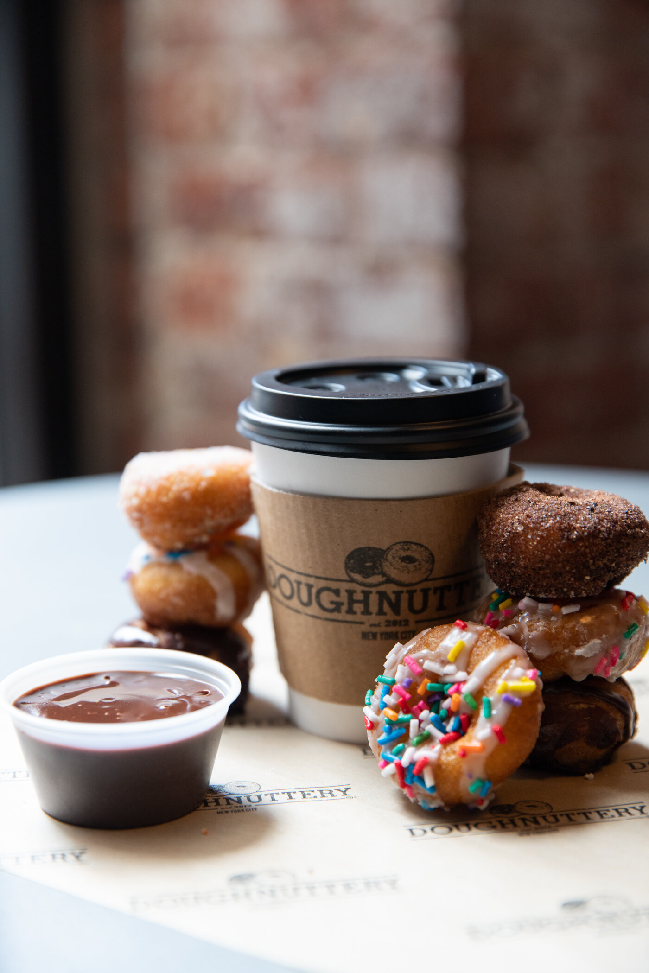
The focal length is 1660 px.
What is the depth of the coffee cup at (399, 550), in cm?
47.2
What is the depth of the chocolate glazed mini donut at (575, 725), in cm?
46.0
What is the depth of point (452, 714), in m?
0.437
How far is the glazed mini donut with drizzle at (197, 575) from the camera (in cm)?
50.5
